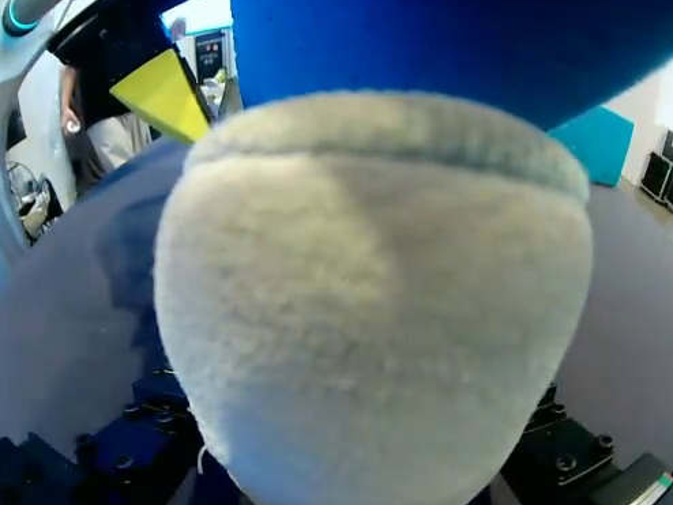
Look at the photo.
[request] the depth at pixel (117,346), in centimetres?
[reply] Approximately 12.9 cm.
[request] Give the depth of pixel (364,410) relative to the camera. Measure in centimetres.
[reply] Maybe 4.1 cm.
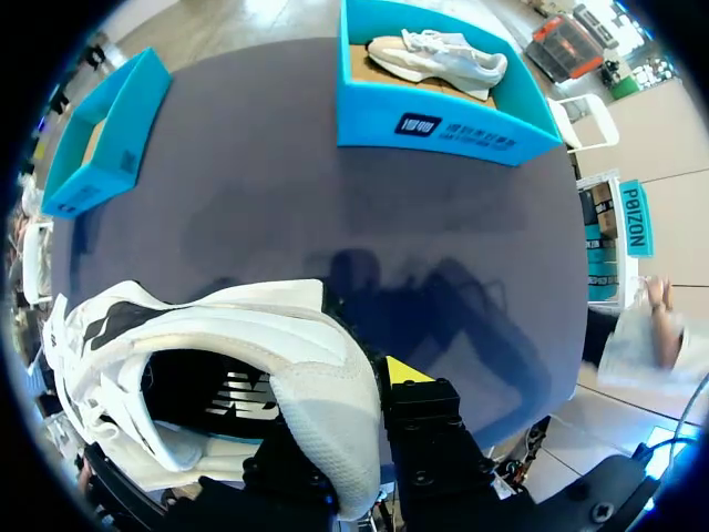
[request] the depth at pixel (466,139), in centimetres?
[reply] Approximately 30.0 cm.
[request] Give the depth of pixel (389,214) relative to the camera. Measure in centimetres.
[reply] Maybe 33.8 cm.
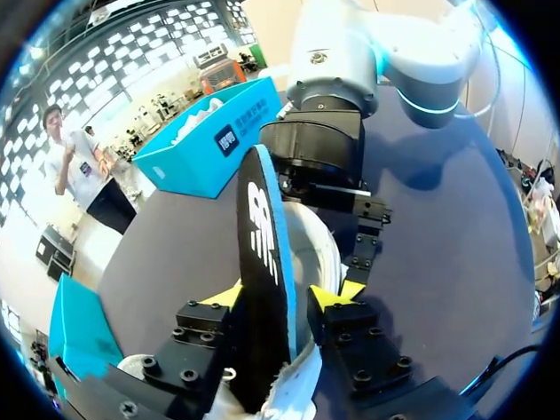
[request] the depth at pixel (226,340), in centimetres?
[reply] Approximately 6.9 cm.
[request] Give the depth of pixel (142,144) relative to the camera. Measure in centimetres.
[reply] Maybe 532.4 cm.
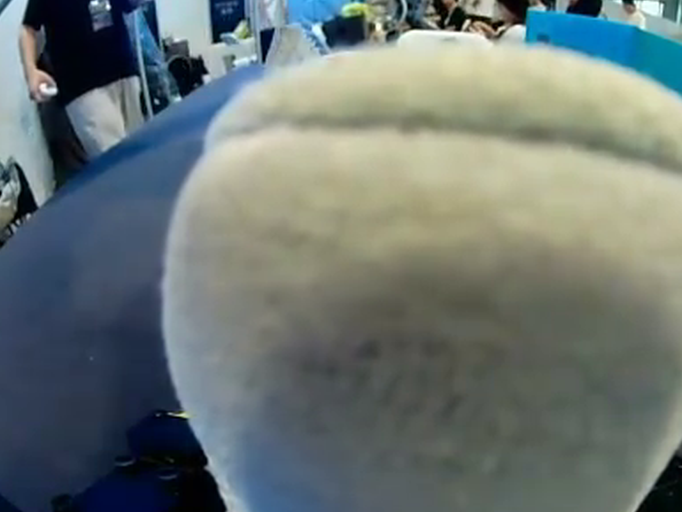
[request] the depth at pixel (133,170), in centimetres?
[reply] Approximately 35.1 cm.
[request] Give the depth of pixel (217,68) relative to the camera. Measure in centimetres.
[reply] Maybe 391.8 cm.
